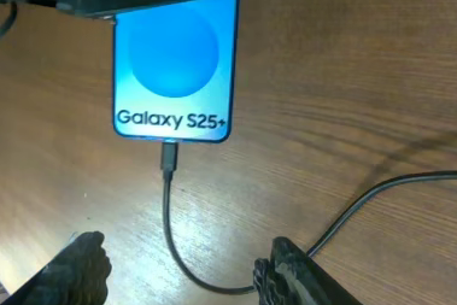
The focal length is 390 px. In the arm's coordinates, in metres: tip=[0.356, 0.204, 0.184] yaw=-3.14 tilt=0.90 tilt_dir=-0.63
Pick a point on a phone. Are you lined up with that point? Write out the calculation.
Phone: pixel (175, 39)
Spot straight below the gripper: (421, 181)
Offset right in the image ≈ -0.103 m
Offset up in the image ≈ 0.083 m
Image right, in the arm's axes = (cos(yaw), sin(yaw)) = (cos(-3.14), sin(-3.14)) = (-1.000, -0.002)
Image up, in the arm's axes = (-sin(yaw), cos(yaw)) = (0.002, -1.000)
Move = offset right × image right + offset up × image up = -0.103 × (-1.000, -0.002) + 0.083 × (0.002, -1.000) = (0.103, -0.083) m
Goal = tip + move = (0.356, 0.204) + (0.103, -0.083) = (0.459, 0.121) m
Length of the move = √(0.103² + (-0.083)²) = 0.132 m
Lined up (within 0.02 m)? 0.132 ≥ 0.02, so no
